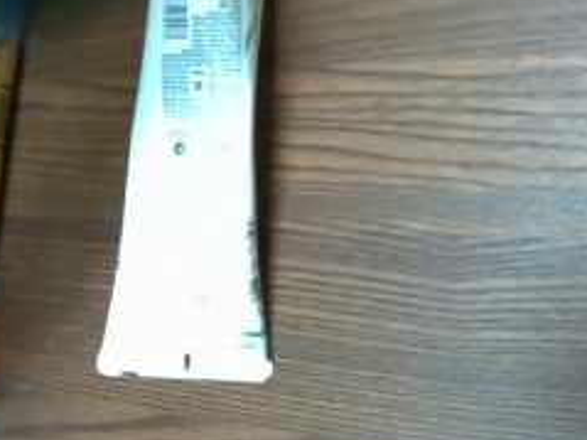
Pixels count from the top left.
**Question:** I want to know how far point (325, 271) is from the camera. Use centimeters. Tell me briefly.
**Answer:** The estimated depth of point (325, 271) from the camera is 35.6 centimeters.

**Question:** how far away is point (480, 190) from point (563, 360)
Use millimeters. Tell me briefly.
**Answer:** Point (563, 360) and point (480, 190) sit about 74 millimeters from each other.

